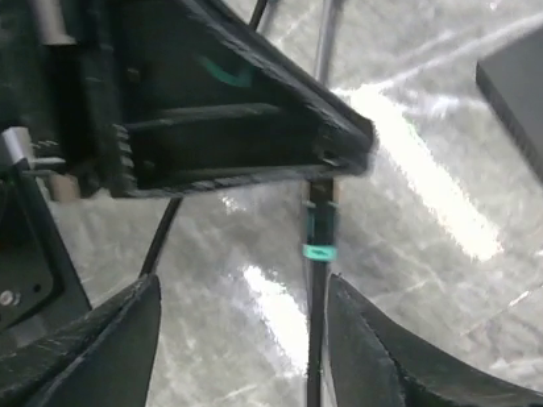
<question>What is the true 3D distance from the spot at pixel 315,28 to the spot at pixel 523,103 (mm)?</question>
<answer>~144 millimetres</answer>
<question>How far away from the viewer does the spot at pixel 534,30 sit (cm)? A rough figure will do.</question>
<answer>~28 centimetres</answer>
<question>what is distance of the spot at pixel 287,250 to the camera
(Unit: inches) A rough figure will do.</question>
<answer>~12 inches</answer>
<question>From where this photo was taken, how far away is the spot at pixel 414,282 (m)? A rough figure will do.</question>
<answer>~0.29 metres</answer>
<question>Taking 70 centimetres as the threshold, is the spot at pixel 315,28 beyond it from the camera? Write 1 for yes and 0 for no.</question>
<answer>0</answer>
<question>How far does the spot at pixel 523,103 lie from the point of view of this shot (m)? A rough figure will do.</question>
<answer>~0.27 metres</answer>
